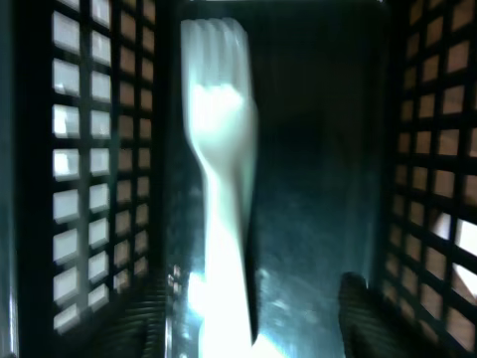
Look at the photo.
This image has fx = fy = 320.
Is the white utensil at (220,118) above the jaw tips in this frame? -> yes
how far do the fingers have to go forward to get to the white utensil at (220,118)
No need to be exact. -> 8 cm
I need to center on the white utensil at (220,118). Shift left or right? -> left
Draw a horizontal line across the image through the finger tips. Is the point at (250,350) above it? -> no
